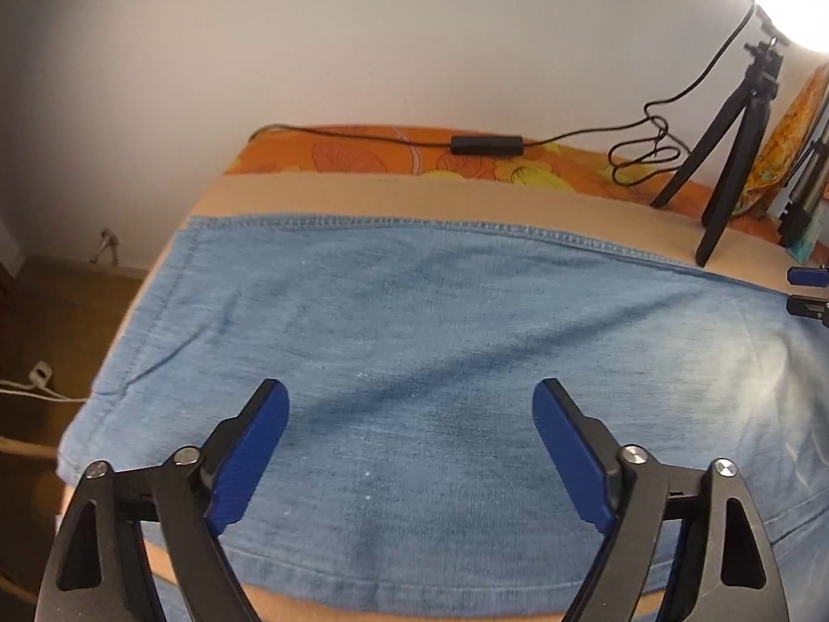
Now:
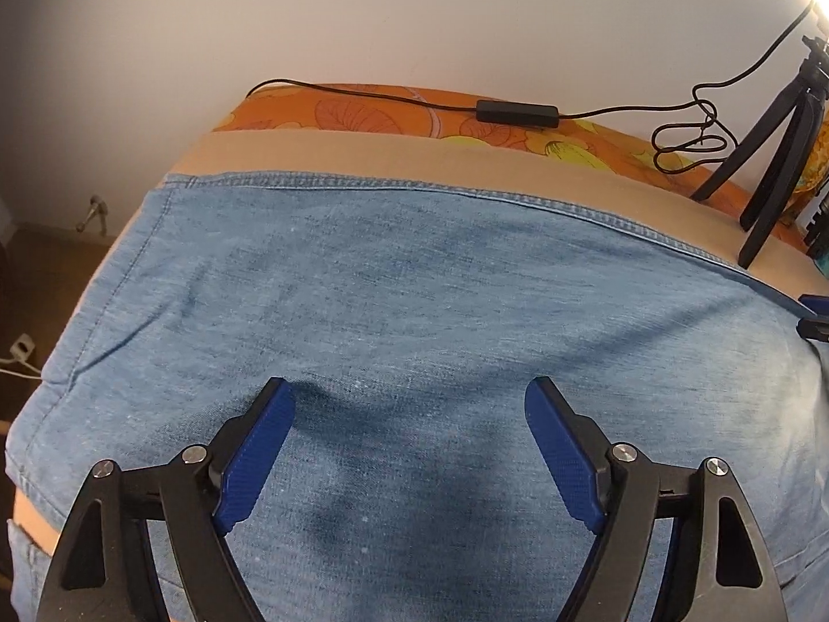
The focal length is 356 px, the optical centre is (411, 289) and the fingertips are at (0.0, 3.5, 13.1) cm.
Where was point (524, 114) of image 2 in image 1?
[493, 146]
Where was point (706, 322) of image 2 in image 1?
[654, 315]
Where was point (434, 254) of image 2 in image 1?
[414, 276]
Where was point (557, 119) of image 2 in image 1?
[522, 147]
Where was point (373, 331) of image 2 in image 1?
[370, 337]
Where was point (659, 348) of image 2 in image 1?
[605, 340]
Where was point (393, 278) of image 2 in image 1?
[382, 296]
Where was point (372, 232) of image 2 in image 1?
[365, 262]
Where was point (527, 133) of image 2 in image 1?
[496, 162]
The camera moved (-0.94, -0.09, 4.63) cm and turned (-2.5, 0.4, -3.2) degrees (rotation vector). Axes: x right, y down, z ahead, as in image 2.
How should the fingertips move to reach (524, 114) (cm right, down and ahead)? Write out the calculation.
Match in image 1: (493, 146)
Lens distortion: too large to triangulate
Estimated depth ≈ 23.8 cm
Right of the camera ≈ 8.6 cm
Down from the camera ≈ -13.3 cm
From the fingertips = (right, down, depth) - fingertips = (8.6, -13.3, 23.8) - (0.0, 3.5, 13.1) = (8.6, -16.8, 10.7) cm
Between the fingers? no
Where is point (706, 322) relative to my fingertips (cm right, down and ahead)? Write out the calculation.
Match in image 1: (654, 315)
Lens distortion: too large to triangulate
Estimated depth ≈ 14.9 cm
Right of the camera ≈ 16.6 cm
Down from the camera ≈ 1.8 cm
From the fingertips = (right, down, depth) - fingertips = (16.6, 1.8, 14.9) - (0.0, 3.5, 13.1) = (16.6, -1.7, 1.8) cm
Between the fingers? no
